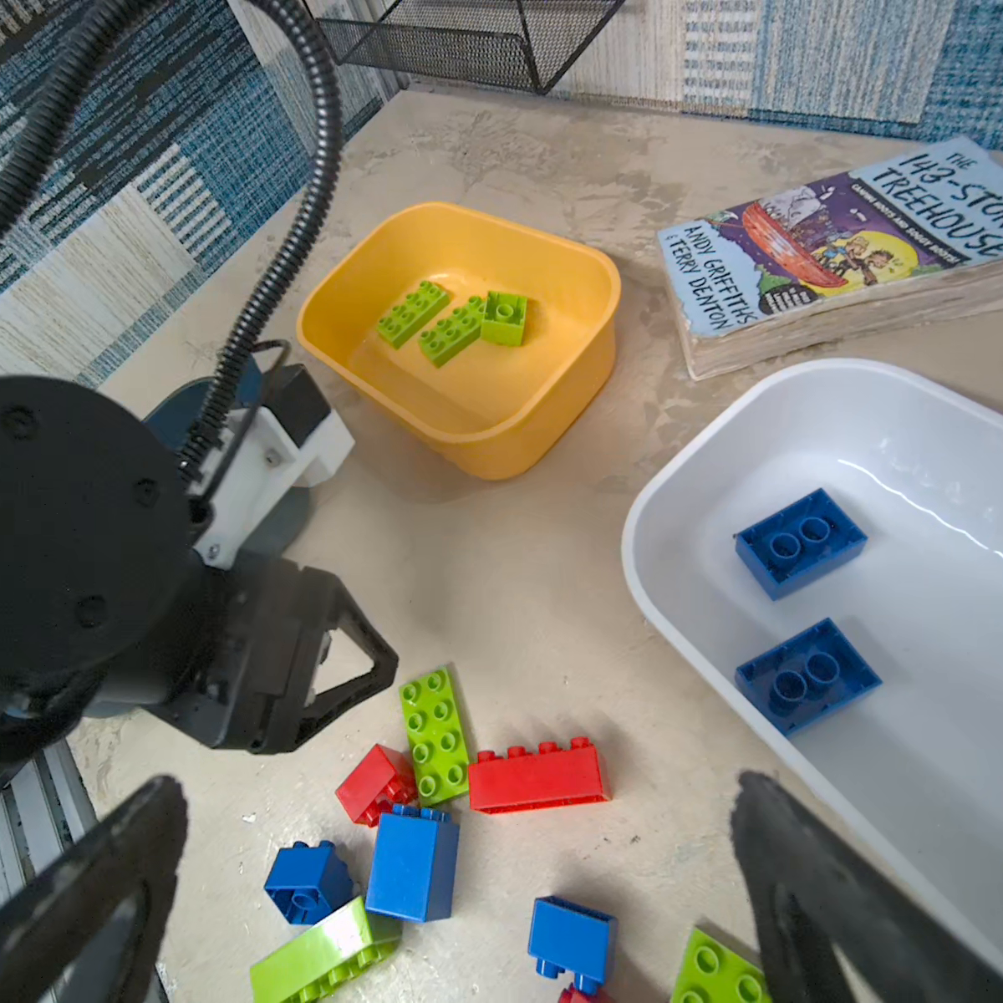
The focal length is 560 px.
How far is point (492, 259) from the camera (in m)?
0.468
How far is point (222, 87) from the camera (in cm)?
68.5
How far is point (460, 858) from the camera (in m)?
0.294
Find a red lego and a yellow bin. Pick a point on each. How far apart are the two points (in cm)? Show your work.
Red lego: at (555, 778), depth ≈ 26.8 cm
Yellow bin: at (482, 394), depth ≈ 44.6 cm
Offset in the image plane ≈ 20.2 cm
Depth offset = 44.6 − 26.8 = 17.8 cm
Distance = √(offset in the image plane² + depth offset²) = √(20.2² + 17.8²) = 26.9 cm
